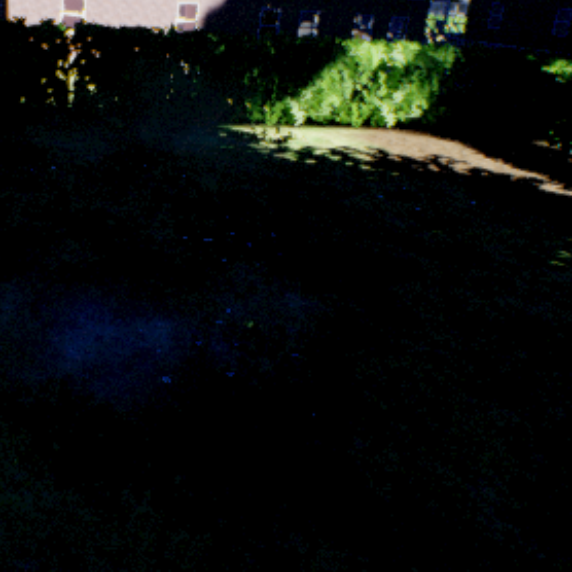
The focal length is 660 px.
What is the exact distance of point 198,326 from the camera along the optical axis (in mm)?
6757

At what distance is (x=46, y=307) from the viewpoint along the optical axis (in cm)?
664

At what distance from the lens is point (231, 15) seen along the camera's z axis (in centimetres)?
2806

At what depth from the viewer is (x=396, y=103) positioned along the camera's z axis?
1775 centimetres

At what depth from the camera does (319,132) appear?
16.9 metres

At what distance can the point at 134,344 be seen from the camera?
6306 mm
